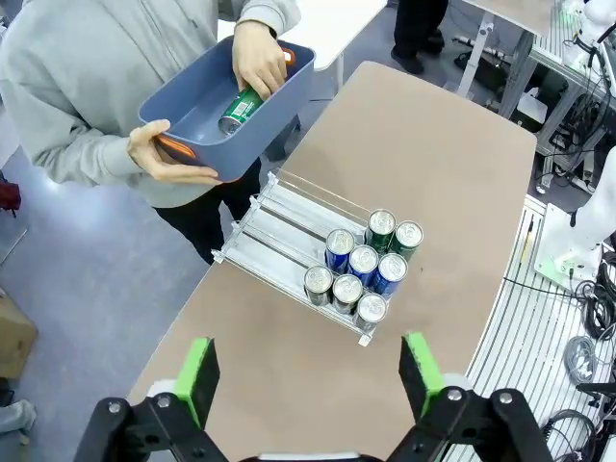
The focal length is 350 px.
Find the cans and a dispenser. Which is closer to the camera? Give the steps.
Cans: at (363, 263), depth ≈ 59.2 cm
Dispenser: at (280, 219), depth ≈ 78.8 cm
Comparison: 59.2 < 78.8
Answer: cans
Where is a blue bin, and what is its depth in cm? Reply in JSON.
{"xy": [197, 96], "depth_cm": 59.5}
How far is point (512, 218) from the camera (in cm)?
76.8
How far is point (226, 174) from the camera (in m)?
0.527
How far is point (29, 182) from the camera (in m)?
2.020
